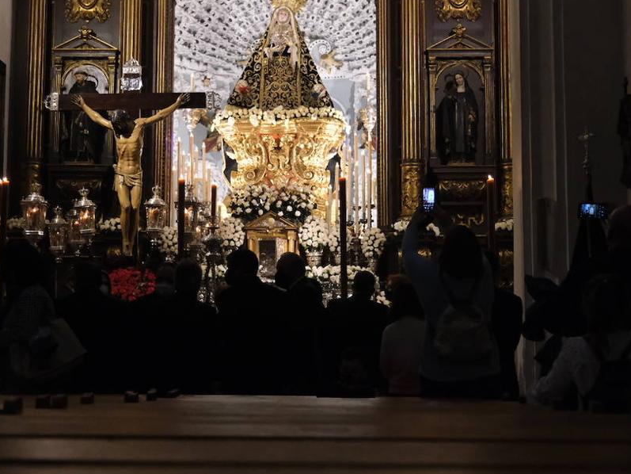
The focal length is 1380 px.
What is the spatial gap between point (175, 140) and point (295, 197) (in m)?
3.29

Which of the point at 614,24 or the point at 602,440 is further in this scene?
the point at 614,24

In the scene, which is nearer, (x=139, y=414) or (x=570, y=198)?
(x=139, y=414)

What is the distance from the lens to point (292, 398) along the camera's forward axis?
516 centimetres

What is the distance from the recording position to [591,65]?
9873mm

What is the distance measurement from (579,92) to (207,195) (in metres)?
9.89

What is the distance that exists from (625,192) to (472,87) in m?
8.45

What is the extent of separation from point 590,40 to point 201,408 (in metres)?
6.92

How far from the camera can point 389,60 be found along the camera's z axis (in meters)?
18.2

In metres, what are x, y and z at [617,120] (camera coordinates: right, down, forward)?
(2.07, -0.80, 9.48)

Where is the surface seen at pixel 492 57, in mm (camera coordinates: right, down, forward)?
(2298, -2325, 17869)

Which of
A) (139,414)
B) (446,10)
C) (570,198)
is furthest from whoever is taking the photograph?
(446,10)

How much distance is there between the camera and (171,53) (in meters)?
18.4

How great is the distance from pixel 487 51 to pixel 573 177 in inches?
332

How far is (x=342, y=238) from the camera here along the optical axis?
29.2 feet

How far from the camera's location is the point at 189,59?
20429 millimetres

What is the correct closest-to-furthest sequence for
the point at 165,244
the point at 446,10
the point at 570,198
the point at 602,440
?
the point at 602,440 < the point at 570,198 < the point at 165,244 < the point at 446,10

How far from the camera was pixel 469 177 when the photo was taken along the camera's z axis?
57.8 feet

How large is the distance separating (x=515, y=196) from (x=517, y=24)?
1.34m

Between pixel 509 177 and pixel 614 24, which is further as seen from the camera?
pixel 509 177

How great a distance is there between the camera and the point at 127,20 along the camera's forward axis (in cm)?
1798

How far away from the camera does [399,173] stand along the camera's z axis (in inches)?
707

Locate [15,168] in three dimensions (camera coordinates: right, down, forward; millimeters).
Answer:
(-3881, -885, 17678)
